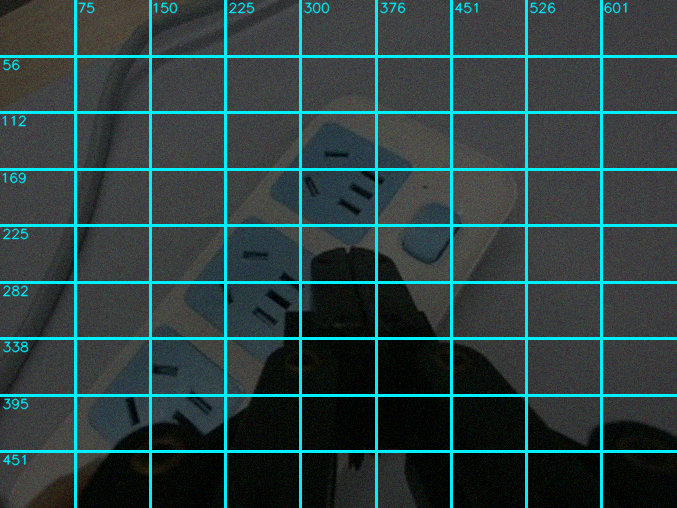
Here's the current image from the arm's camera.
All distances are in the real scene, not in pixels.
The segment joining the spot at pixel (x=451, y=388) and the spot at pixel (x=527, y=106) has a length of 16 cm.
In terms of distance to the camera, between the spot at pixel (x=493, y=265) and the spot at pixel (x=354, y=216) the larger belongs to the spot at pixel (x=493, y=265).
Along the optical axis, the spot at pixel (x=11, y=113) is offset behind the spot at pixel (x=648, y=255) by 4 cm.
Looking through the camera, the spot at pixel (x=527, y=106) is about 19 cm away.
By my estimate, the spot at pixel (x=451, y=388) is 7 cm from the camera.
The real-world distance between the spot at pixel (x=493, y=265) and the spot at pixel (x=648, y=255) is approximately 5 cm.
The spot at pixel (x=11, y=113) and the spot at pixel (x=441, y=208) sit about 20 cm from each other.
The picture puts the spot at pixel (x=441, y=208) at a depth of 14 cm.
